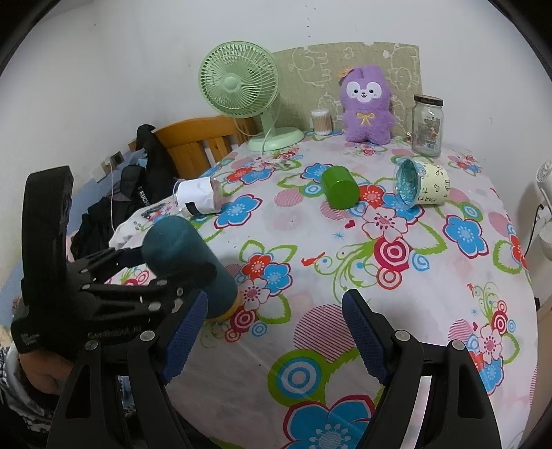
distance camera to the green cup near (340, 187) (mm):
277
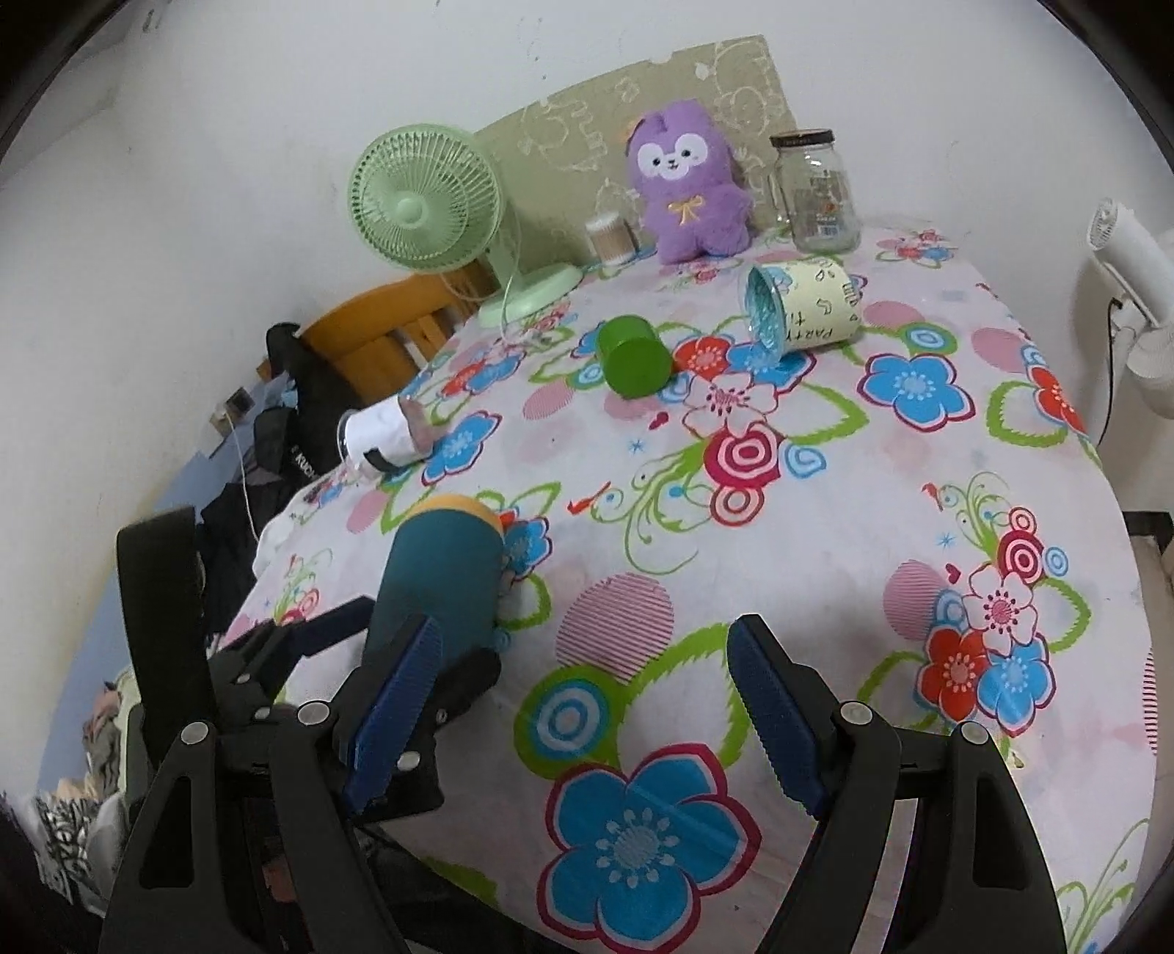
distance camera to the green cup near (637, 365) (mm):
311
